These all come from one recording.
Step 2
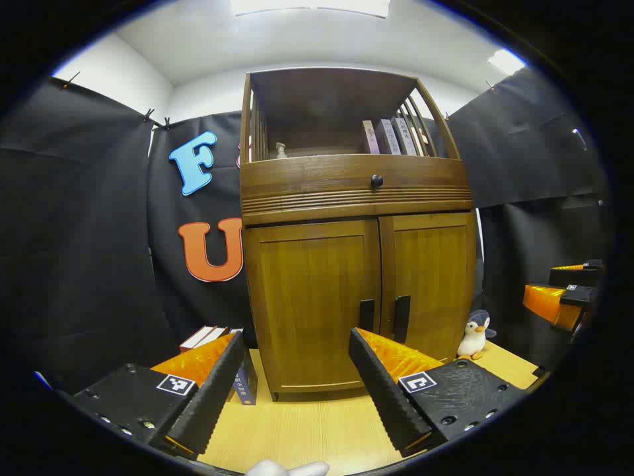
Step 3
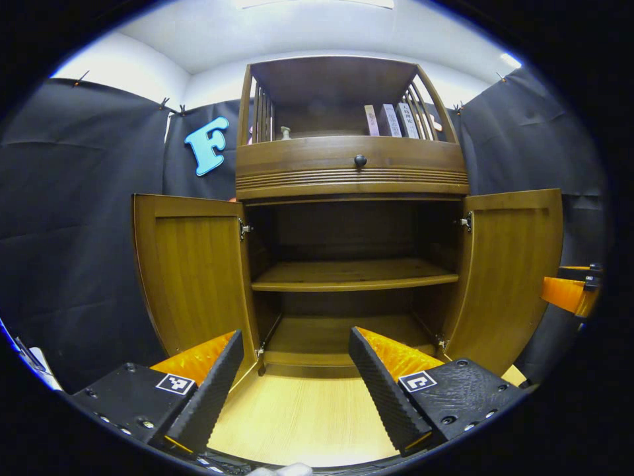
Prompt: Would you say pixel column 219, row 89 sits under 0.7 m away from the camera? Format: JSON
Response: {"estimate": false}

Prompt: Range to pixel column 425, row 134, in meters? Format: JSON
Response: {"estimate_m": 0.557}

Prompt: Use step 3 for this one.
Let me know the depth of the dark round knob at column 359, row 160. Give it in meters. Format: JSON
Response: {"estimate_m": 0.405}

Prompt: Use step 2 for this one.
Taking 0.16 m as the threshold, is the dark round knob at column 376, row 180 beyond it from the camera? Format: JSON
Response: {"estimate": true}

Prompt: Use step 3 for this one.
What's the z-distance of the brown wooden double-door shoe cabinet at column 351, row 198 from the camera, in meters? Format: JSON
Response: {"estimate_m": 0.433}

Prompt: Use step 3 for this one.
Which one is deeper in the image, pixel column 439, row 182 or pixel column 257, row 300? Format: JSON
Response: {"estimate": "pixel column 257, row 300"}

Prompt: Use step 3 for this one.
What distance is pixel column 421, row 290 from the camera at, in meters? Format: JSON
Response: {"estimate_m": 0.709}

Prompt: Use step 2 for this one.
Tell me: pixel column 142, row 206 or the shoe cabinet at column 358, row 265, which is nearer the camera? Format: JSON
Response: {"estimate": "shoe cabinet at column 358, row 265"}

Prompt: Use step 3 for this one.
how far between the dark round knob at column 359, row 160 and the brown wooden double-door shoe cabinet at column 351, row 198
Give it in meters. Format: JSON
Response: {"estimate_m": 0.094}

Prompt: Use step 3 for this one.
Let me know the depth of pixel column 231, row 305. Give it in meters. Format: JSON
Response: {"estimate_m": 0.399}

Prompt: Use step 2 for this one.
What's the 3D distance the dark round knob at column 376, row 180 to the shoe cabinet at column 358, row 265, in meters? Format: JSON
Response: {"estimate_m": 0.198}

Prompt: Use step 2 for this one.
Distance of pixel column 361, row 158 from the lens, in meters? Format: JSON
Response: {"estimate_m": 0.421}

